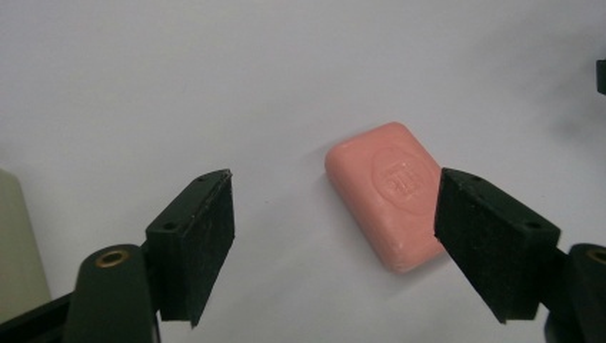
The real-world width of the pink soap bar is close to 5 cm.
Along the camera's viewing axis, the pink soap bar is 17 cm out.
